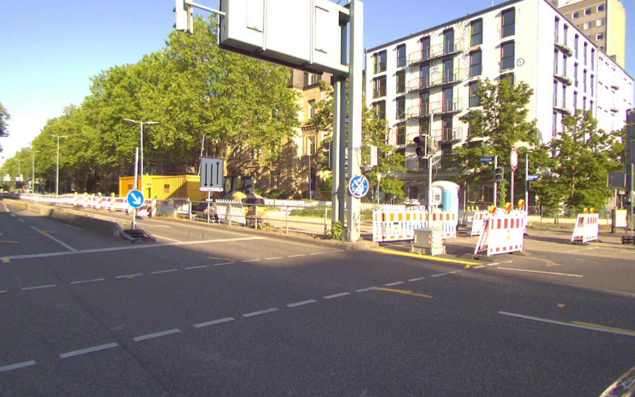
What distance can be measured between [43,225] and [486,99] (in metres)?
30.2

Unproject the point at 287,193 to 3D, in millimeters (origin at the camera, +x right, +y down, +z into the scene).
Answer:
(-3633, -575, 48273)

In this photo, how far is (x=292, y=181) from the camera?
4816 centimetres

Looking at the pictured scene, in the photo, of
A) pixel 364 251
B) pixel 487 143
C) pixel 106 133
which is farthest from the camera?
pixel 106 133

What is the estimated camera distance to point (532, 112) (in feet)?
113

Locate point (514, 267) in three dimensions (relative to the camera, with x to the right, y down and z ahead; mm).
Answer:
(4097, 1392, 8588)

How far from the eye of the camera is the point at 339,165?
12.3m

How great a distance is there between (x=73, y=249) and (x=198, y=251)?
344 centimetres

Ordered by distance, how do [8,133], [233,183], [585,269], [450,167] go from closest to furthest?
1. [585,269]
2. [233,183]
3. [450,167]
4. [8,133]

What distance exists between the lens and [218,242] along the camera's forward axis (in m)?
12.0

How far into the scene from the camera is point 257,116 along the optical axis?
1783 inches

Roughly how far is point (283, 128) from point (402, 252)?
31.1 m

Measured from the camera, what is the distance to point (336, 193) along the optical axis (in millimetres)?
12257

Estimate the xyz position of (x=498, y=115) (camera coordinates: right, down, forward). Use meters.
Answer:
(14.45, -6.44, 32.86)

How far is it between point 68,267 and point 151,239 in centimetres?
453

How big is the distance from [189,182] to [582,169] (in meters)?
30.1

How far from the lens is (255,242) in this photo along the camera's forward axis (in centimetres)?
1207

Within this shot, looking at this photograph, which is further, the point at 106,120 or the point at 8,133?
the point at 8,133

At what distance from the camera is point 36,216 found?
898 inches

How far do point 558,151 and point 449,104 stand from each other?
45.0 ft

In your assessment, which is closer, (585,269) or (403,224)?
(585,269)

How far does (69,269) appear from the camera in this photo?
25.3 feet

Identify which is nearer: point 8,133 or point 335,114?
point 335,114
